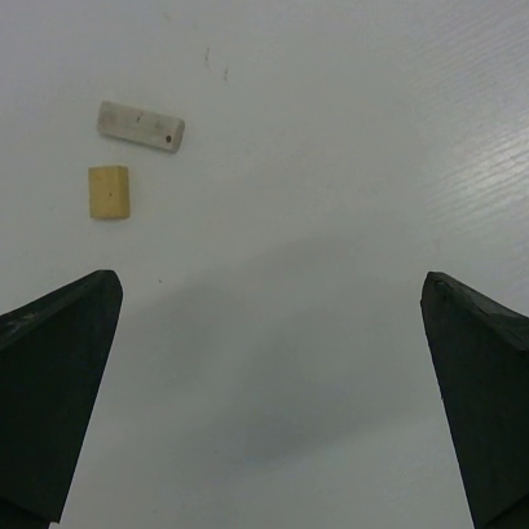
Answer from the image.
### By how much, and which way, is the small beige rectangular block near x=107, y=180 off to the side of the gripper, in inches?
left by 4.2 inches

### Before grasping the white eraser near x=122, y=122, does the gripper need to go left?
yes

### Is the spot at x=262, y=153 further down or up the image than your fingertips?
up

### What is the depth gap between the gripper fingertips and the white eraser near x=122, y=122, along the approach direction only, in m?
0.164 metres

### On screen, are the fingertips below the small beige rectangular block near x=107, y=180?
yes

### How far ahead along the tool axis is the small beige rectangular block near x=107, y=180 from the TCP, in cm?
13.8 centimetres

